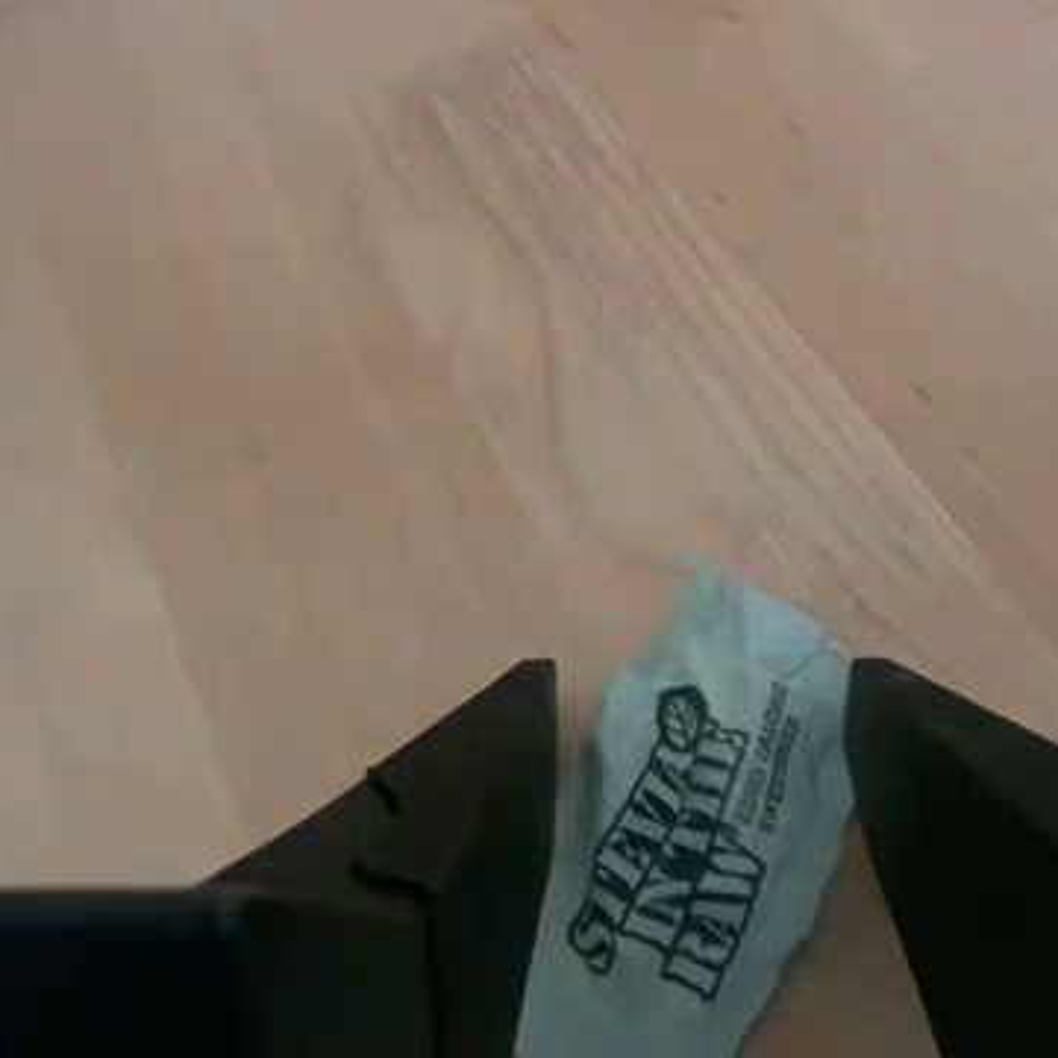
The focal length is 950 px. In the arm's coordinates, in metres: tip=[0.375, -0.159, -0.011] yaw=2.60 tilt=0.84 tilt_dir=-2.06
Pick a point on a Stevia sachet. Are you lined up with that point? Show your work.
Stevia sachet: at (697, 830)
Where the gripper would land if lowered vertically: (698, 695)
Offset right in the picture ~ 0.000 m
Offset up in the picture ~ -0.015 m
Picture right, in the arm's axes = (cos(yaw), sin(yaw)) = (cos(2.60), sin(2.60)) = (-0.857, 0.516)
Picture up, in the arm's axes = (-sin(yaw), cos(yaw)) = (-0.516, -0.857)
Move = offset right * picture right + offset up * picture up = 0.000 * (-0.857, 0.516) + (-0.015) * (-0.516, -0.857) = (0.008, 0.013) m
New position = tip + move = (0.375, -0.159) + (0.008, 0.013) = (0.383, -0.146) m
Length of the move = sqrt(0.008**2 + 0.013**2) = 0.015 m
Lined up (within 0.02 m)? 0.015 < 0.02, so yes
